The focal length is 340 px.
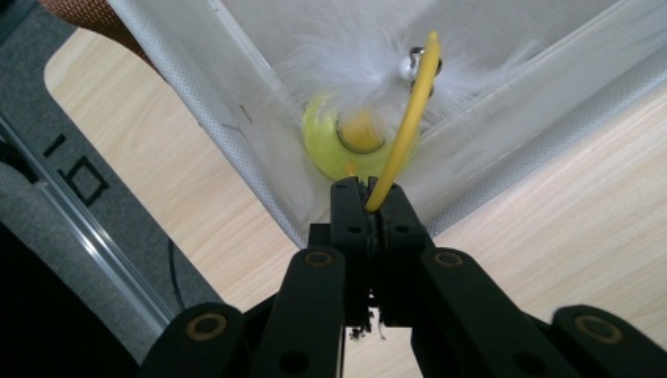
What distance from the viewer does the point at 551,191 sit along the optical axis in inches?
11.97

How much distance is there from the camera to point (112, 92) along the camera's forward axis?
1.089ft

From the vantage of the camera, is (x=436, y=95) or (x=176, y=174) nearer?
(x=436, y=95)

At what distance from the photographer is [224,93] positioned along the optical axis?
0.512 feet

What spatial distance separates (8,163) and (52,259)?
0.33 meters

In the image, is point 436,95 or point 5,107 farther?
point 5,107

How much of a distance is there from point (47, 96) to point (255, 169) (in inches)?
48.89

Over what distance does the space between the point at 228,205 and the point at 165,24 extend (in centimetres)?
22.0

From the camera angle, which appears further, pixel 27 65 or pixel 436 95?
pixel 27 65

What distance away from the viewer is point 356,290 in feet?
0.28

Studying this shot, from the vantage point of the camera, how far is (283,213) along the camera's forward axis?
12.6 cm

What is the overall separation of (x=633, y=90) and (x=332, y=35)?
0.772 ft

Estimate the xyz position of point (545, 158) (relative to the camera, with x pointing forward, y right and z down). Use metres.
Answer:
(0.111, 0.069, -0.010)

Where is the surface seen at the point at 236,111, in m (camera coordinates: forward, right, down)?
(0.157, -0.045, -0.036)

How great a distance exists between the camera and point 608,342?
5.3 cm

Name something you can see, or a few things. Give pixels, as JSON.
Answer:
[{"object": "small metal bell", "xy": [414, 62]}, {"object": "yellow-green ring", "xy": [334, 145]}]

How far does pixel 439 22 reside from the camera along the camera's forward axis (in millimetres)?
285

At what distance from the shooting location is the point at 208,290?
107.2cm
